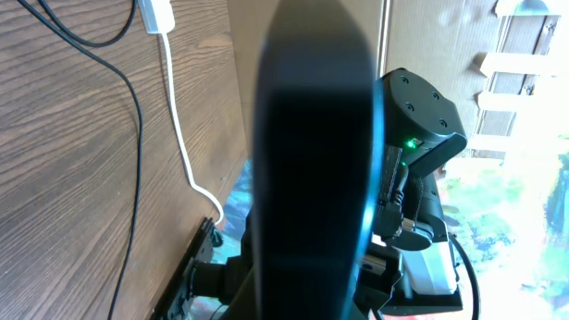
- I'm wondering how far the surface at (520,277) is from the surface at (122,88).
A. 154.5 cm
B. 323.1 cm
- A
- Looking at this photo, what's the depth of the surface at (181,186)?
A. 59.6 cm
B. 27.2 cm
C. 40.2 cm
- A
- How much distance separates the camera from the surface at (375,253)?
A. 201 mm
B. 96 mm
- A
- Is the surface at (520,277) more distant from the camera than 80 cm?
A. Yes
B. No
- A
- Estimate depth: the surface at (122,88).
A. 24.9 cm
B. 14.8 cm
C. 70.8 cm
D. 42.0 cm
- D
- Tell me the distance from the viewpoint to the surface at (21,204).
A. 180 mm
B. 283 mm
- B
